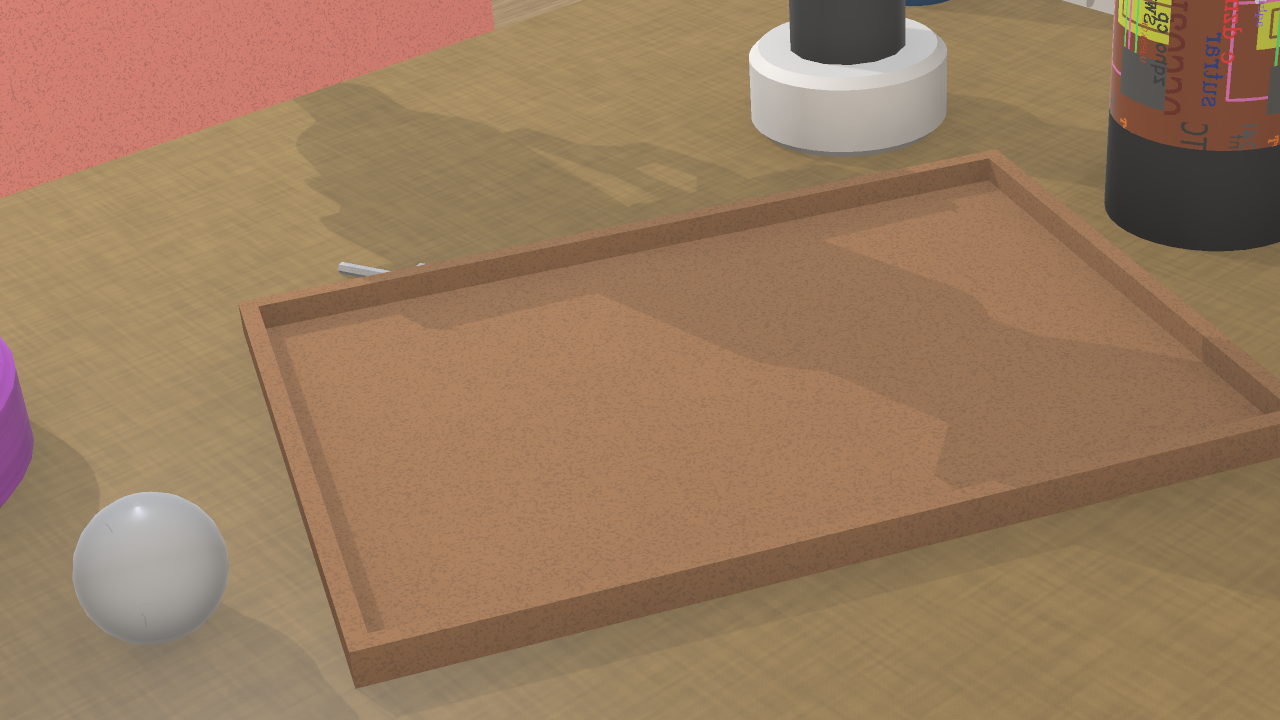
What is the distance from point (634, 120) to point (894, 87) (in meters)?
0.123

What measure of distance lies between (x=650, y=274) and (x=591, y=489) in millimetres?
142

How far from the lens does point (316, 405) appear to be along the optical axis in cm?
67.3

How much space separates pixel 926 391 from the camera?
25.75 inches

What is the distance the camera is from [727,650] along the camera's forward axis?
54.9 cm

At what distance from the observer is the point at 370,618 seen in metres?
0.568

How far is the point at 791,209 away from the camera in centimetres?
76.7

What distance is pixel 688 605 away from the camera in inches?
22.35

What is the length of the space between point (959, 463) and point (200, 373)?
268mm

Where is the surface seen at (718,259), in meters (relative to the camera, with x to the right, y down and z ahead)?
(0.029, -0.037, 0.746)

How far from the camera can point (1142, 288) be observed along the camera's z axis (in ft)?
2.255

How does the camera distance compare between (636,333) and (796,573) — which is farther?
(636,333)

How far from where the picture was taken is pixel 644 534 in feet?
1.950

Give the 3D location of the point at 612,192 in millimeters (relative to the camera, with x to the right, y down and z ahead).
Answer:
(-11, -68, 810)

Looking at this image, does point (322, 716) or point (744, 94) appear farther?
point (744, 94)

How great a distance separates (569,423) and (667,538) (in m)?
0.075

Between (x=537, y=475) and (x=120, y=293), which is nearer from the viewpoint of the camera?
(x=537, y=475)

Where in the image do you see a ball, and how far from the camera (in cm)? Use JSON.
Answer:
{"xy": [150, 568], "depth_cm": 54.3}
